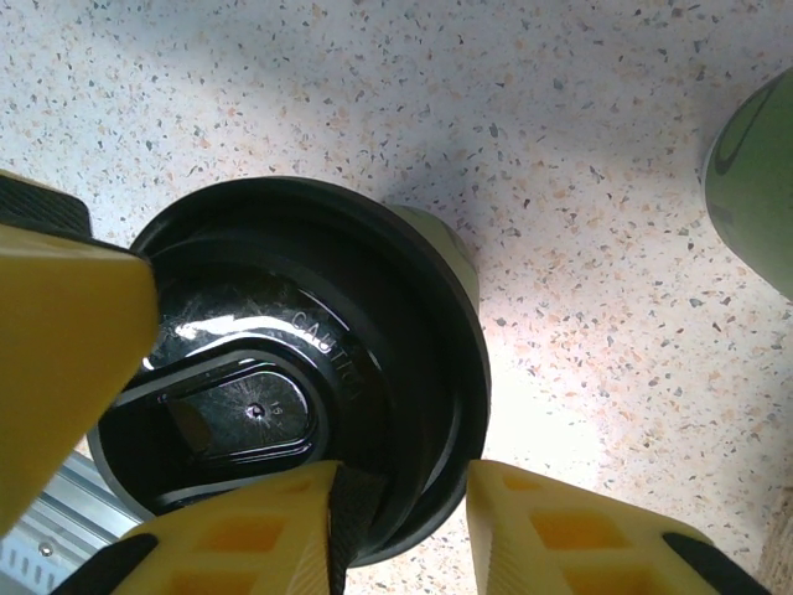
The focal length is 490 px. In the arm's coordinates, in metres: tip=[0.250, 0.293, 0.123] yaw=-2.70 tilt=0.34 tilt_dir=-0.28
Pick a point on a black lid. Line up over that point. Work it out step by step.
Black lid: pixel (297, 372)
Going straight down, the gripper lands at: (405, 482)
Error right in the image ≈ -0.019 m
Error up in the image ≈ 0.023 m
Image right, in the arm's axes = (cos(yaw), sin(yaw)) = (cos(-2.70), sin(-2.70)) = (-0.904, -0.427)
Image up, in the arm's axes = (-sin(yaw), cos(yaw)) = (0.427, -0.904)
Move = error right · image right + error up · image up = -0.019 · (-0.904, -0.427) + 0.023 · (0.427, -0.904) = (0.027, -0.013) m
New position = tip + move = (0.250, 0.293) + (0.027, -0.013) = (0.277, 0.280) m
Distance to move = √(0.027² + (-0.013)²) = 0.030 m
Lined up already (within 0.02 m)? 0.030 ≥ 0.02, so no
